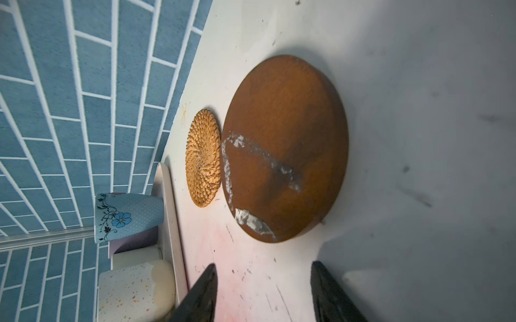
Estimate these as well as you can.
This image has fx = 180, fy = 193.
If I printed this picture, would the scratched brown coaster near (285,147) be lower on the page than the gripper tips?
No

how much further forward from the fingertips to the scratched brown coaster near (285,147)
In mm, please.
33 millimeters

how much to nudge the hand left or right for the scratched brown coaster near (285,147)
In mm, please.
Right 14 millimeters

